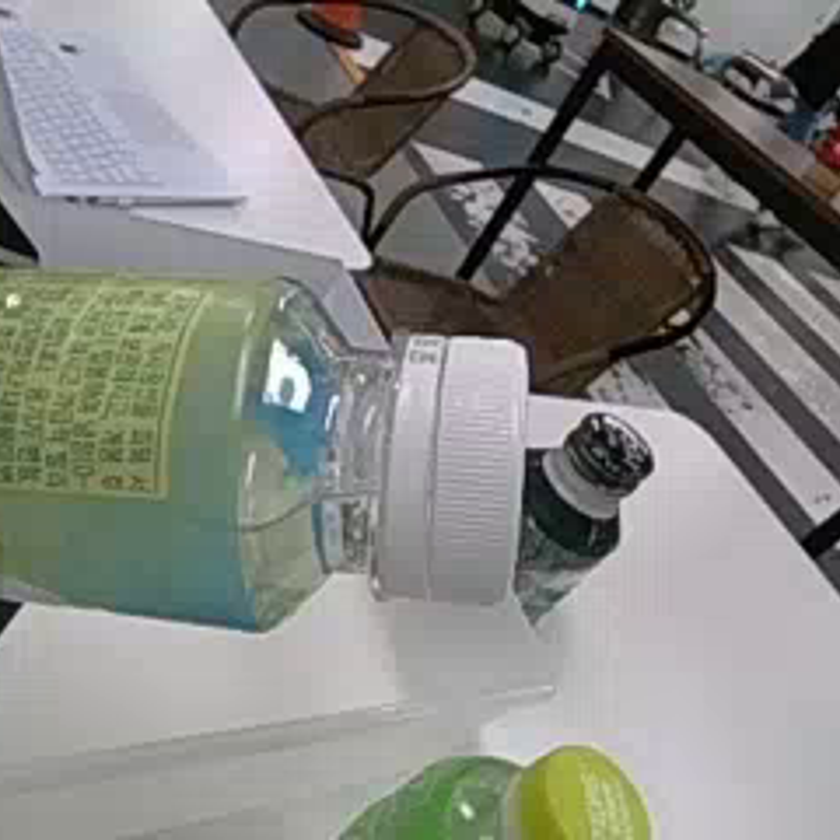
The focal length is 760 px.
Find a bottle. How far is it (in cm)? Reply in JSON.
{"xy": [47, 449], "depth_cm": 10.7}
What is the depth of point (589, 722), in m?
0.388
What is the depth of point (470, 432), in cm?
11.2
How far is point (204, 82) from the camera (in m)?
1.050
